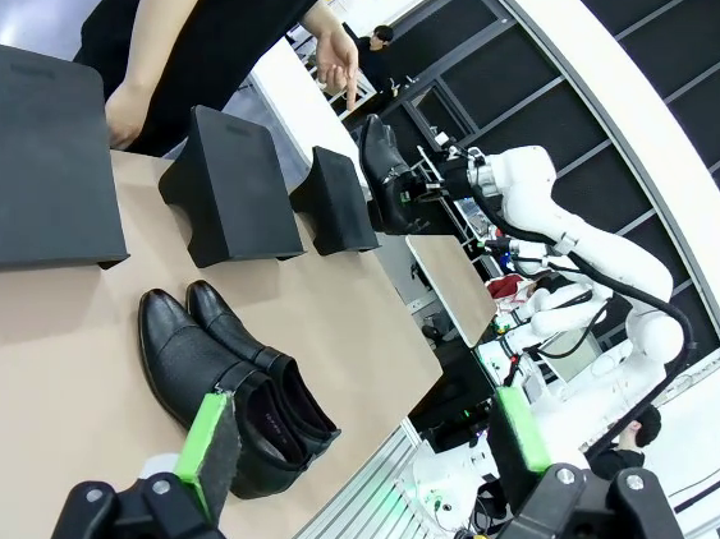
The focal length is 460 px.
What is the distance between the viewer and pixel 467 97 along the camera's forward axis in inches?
170.16

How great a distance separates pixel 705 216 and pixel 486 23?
2769 millimetres

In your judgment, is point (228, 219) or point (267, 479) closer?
point (267, 479)

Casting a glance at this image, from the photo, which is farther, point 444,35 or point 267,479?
point 444,35

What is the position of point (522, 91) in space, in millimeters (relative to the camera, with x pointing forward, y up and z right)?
(4068, 1725, 1561)

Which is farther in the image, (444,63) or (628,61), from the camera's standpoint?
(444,63)

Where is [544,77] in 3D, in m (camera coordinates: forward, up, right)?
(3.945, 1.848, 1.756)

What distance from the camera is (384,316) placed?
1.115m

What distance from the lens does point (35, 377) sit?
1.160 feet

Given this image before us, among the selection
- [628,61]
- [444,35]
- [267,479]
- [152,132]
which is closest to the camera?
[267,479]

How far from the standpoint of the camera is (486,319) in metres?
2.442

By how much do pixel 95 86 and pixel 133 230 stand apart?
0.202 metres

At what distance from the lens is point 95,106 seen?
0.463 metres

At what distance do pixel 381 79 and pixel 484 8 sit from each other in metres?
1.328

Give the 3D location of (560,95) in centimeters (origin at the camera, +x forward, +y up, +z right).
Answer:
(391.3, 166.3, 190.0)

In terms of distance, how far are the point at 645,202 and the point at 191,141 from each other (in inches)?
163.32

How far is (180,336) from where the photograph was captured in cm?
49.2

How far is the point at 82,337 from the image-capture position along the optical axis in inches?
16.73

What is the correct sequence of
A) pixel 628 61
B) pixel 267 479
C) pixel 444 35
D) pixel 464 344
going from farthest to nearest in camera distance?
pixel 444 35 → pixel 628 61 → pixel 464 344 → pixel 267 479

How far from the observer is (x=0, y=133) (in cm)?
33.6

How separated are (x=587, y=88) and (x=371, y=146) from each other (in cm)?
359.8

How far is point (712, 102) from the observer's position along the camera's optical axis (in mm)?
3006

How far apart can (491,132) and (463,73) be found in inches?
26.60
